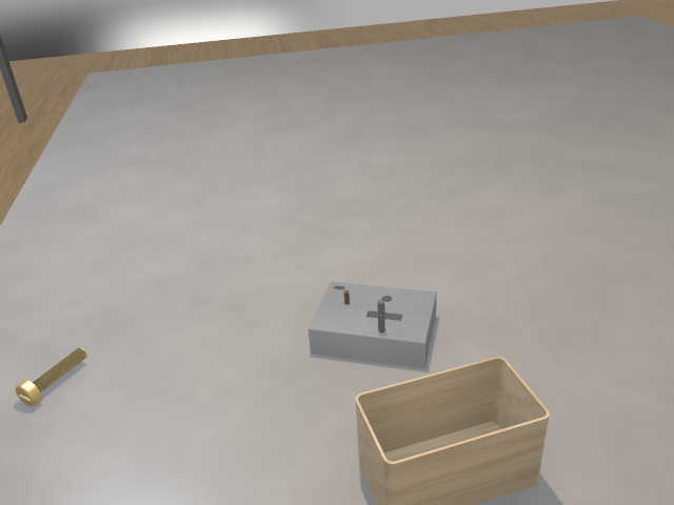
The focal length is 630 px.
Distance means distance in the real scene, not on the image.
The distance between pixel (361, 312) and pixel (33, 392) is 24.1 cm.
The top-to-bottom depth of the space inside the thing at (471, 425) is 5.4 cm.
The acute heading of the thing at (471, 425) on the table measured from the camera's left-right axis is 17°.
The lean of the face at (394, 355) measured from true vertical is 0°.
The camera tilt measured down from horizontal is 31°.
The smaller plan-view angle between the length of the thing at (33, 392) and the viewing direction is 31°.
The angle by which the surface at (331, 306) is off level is 0°.
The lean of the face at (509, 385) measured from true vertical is 0°.
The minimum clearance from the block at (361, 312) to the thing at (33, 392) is 17.1 cm.
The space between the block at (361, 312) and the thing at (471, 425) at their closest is 6.1 cm.
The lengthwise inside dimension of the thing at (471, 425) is 9.3 cm.
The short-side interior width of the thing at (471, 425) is 5.1 cm.
